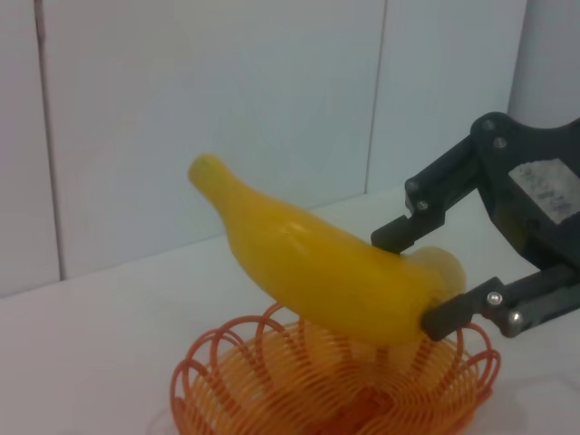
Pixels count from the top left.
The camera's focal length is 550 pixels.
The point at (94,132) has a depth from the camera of 40.7 cm.
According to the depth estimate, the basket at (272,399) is 29.0 cm from the camera.
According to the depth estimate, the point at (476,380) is 27.8 cm from the camera.
